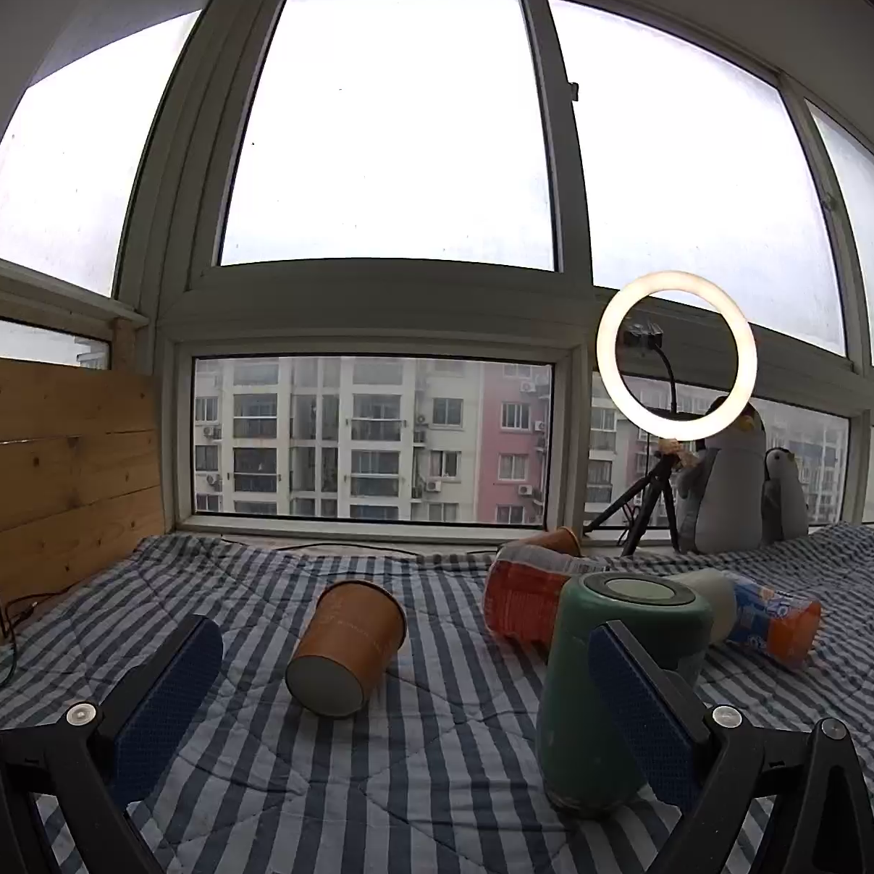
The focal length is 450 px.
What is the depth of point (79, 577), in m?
0.452
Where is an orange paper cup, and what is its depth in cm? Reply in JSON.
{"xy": [350, 649], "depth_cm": 26.4}
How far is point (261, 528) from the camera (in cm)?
72.4
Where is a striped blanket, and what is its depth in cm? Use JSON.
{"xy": [404, 791], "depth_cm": 19.7}
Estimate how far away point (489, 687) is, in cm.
30.3
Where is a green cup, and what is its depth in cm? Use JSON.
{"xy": [573, 708], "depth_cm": 16.9}
